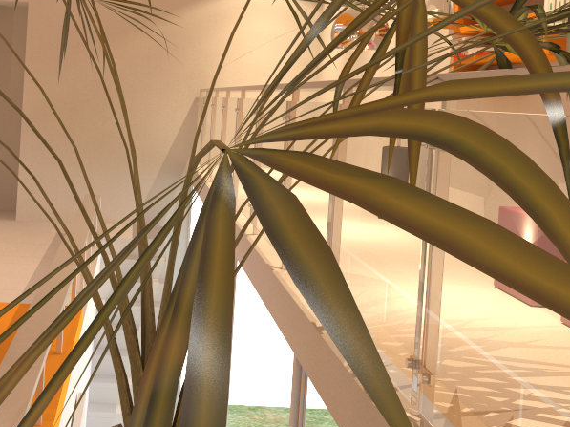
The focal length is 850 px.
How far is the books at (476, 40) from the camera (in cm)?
507.4
